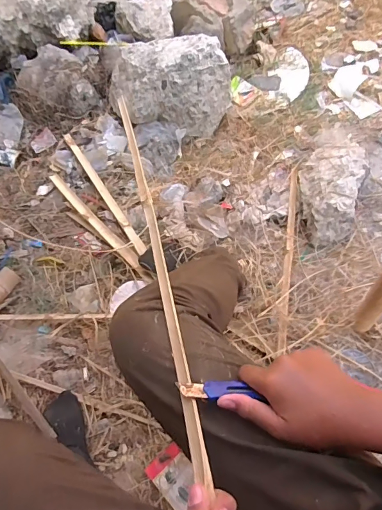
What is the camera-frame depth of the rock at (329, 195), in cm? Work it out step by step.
Edges: (334, 146), (333, 244)
True size across the line of sight ≈ 25.4 cm
Size in pixels = √((334 - 333)² + (244 - 146)²) = 98 px
Focal length ≈ 390 px
Depth = focal length · true size / size in pixels = 390 · 25.4 / 98 = 101.1 cm
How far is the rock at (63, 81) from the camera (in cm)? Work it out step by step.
Edges: (24, 62), (99, 106)
True size across the line of sight ≈ 27.1 cm
Size in pixels = √((99 - 24)² + (106 - 62)²) = 87 px
Depth = focal length · true size / size in pixels = 390 · 27.1 / 87 = 121.5 cm
